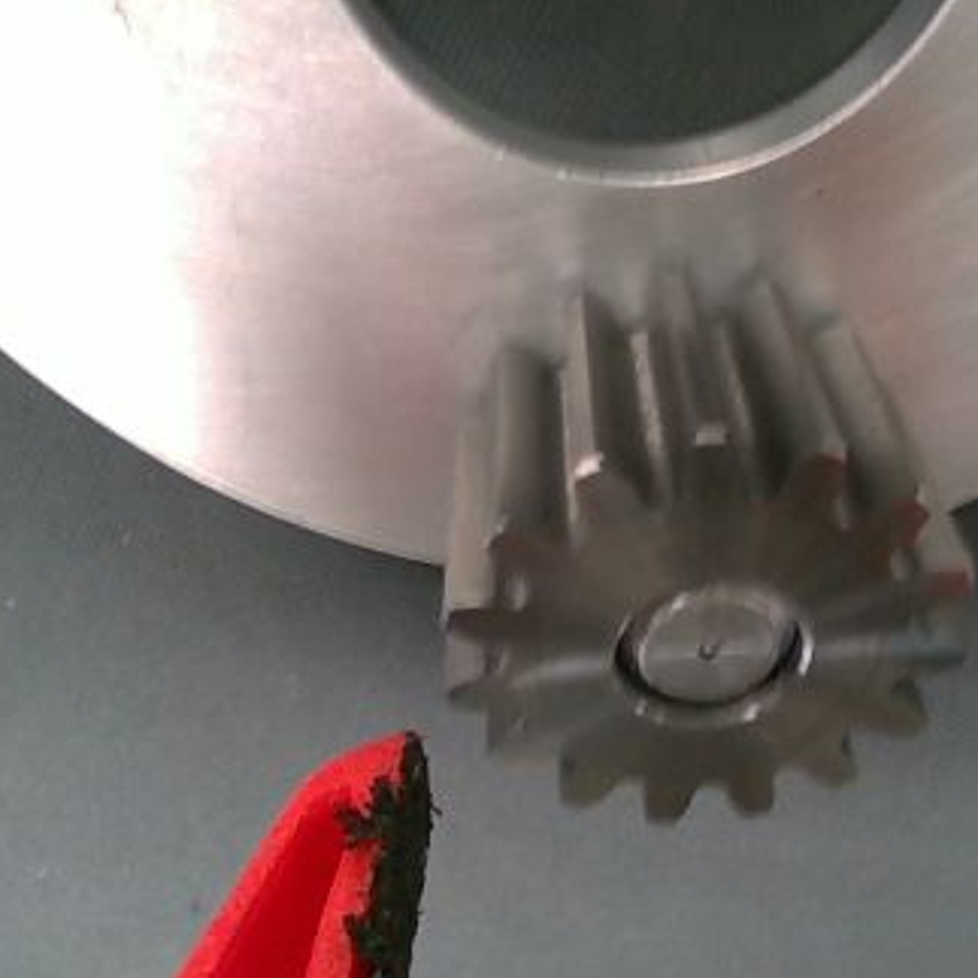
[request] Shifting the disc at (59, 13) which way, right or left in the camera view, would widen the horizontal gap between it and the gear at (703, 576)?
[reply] Left
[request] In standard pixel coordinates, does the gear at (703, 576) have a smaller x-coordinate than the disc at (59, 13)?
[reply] No
